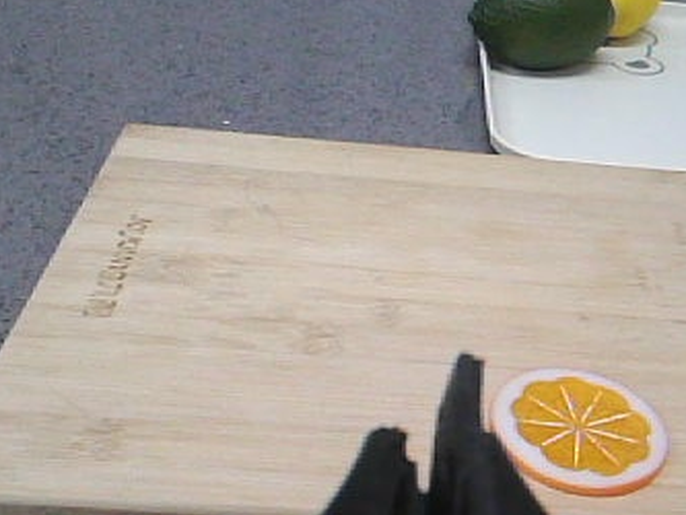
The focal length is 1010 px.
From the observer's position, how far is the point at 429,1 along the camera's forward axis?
2.396ft

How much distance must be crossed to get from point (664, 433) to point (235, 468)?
13.9cm

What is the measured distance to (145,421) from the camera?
0.327m

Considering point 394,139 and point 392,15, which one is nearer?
point 394,139

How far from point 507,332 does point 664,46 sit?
382mm

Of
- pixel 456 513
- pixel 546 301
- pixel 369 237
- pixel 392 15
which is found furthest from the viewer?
pixel 392 15

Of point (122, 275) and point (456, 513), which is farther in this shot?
point (122, 275)

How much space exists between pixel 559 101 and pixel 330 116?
138 mm

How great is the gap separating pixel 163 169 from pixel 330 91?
15.4 cm

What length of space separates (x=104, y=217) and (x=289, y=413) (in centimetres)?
14.1

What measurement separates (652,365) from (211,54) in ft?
1.185

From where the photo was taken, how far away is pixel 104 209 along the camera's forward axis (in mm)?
432

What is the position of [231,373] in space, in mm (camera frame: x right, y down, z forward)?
(-37, 40, 348)

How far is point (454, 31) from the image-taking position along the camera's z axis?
681 mm

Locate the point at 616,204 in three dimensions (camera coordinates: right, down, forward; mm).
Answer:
(127, -24, 458)

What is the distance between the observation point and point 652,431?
12.78 inches

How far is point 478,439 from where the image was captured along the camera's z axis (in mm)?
111

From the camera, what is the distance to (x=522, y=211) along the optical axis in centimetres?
44.8

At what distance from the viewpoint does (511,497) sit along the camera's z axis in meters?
0.099

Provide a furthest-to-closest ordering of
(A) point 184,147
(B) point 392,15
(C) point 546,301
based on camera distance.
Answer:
(B) point 392,15 > (A) point 184,147 > (C) point 546,301

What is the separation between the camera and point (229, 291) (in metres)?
0.387

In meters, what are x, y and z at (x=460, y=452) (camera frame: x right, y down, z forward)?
(0.013, 0.021, 0.110)
